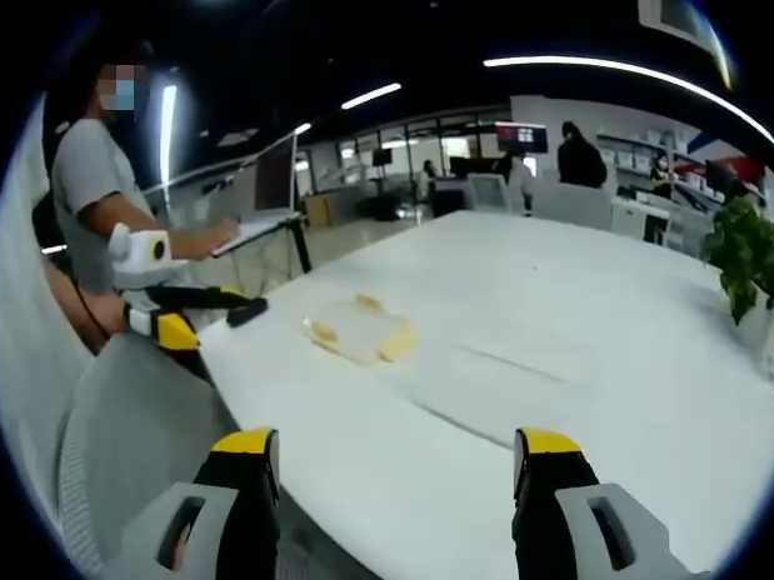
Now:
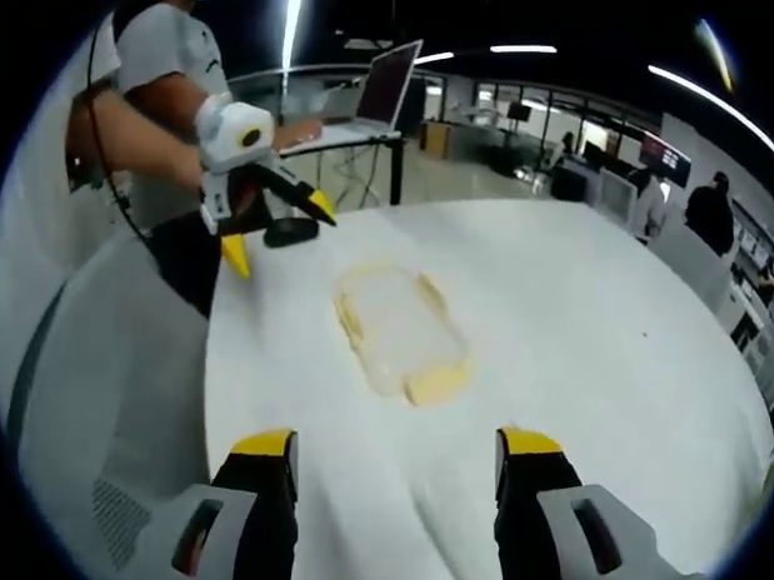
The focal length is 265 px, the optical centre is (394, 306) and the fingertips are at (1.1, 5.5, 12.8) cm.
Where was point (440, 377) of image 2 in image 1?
[398, 340]
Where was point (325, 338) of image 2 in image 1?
[308, 357]
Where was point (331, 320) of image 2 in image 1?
[308, 345]
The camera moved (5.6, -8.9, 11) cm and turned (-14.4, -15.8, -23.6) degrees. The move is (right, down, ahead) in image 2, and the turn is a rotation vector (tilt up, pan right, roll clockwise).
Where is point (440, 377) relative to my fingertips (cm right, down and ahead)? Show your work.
Same point in image 1: (398, 340)
Lens distortion: small
With the camera's turn undone = (398, 340) rotated by (14.4, 15.8, 23.6) degrees = (471, 289)
Parallax in y = 289 - 377 = -88 px
Pixels from centre = 289 - 306 = -17 px
Depth = (focal length * move down - pixels from centre * move ahead) / parallax = (265 * (-8.9) - (-17) * 11) / (-88) = (-2358.5 - (-187)) / (-88) = -2171.5 / (-88) = 24.7 cm
Right of the camera: about 4.4 cm
Down from the camera: about 6.9 cm
From the fingertips = (right, down, depth) - fingertips = (4.4, 6.9, 24.7) - (1.1, 5.5, 12.8) = (3.3, 1.4, 11.9) cm
Would the fingertips close on that exact spot? no
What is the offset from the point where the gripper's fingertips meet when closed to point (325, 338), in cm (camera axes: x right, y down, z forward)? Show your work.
Same point in image 1: (308, 357)
Lens distortion: small
With the camera's turn undone = (308, 357) rotated by (14.4, 15.8, 23.6) degrees = (383, 268)
Parallax in y = 268 - 338 = -70 px
Pixels from centre = 268 - 306 = -38 px
Depth = (focal length * move down - pixels from centre * move ahead) / parallax = (265 * (-8.9) - (-38) * 11) / (-70) = (-2358.5 - (-418)) / (-70) = -1940.5 / (-70) = 27.7 cm
Right of the camera: about -7.4 cm
Down from the camera: about 3.4 cm
From the fingertips = (right, down, depth) - fingertips = (-7.4, 3.4, 27.7) - (1.1, 5.5, 12.8) = (-8.5, -2.1, 14.9) cm
Would the fingertips close on that exact spot? no
